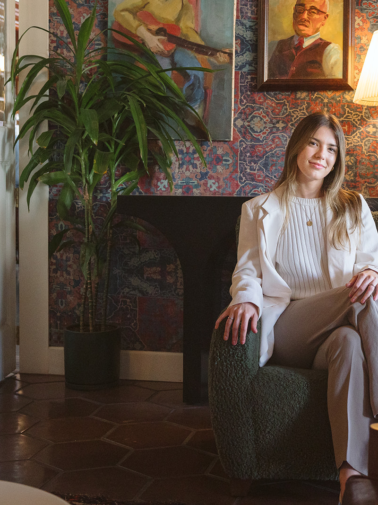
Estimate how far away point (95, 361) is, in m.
3.08
